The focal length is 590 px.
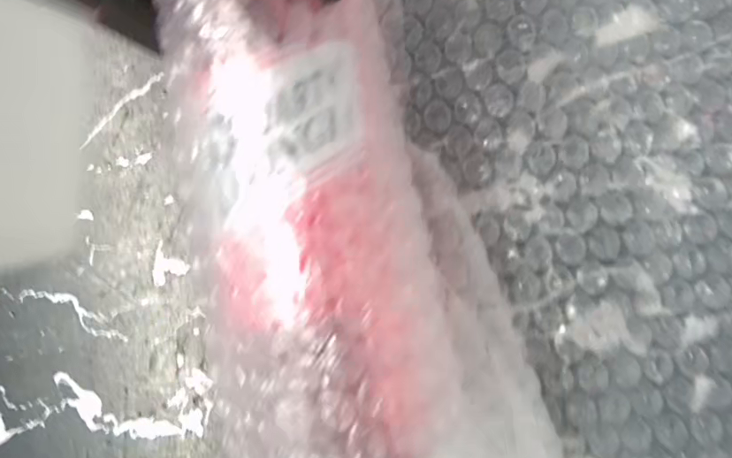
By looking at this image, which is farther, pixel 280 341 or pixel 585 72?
pixel 585 72

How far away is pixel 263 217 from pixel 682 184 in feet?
0.458

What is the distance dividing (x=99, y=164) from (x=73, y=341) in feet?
0.197

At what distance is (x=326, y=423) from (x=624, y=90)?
5.49 inches

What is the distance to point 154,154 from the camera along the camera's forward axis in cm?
20.9

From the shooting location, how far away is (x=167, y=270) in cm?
21.0

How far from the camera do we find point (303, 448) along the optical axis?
0.469 ft

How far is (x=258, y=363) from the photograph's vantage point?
14.6cm

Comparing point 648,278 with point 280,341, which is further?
point 648,278

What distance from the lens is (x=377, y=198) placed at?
14.6cm

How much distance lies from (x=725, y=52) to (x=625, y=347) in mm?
96

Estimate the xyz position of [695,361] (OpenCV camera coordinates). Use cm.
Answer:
(10.4, 3.8, 19.9)

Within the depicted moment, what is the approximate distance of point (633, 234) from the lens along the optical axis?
0.654 ft

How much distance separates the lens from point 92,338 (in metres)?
0.213

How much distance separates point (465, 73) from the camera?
0.201m

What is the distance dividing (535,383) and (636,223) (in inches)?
2.32

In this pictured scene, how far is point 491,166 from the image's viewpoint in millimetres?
202

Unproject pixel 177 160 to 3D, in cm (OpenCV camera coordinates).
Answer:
(-6.8, -2.4, 20.9)

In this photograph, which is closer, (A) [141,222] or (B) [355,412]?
(B) [355,412]

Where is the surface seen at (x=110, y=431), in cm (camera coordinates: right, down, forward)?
(-9.1, 6.6, 21.3)
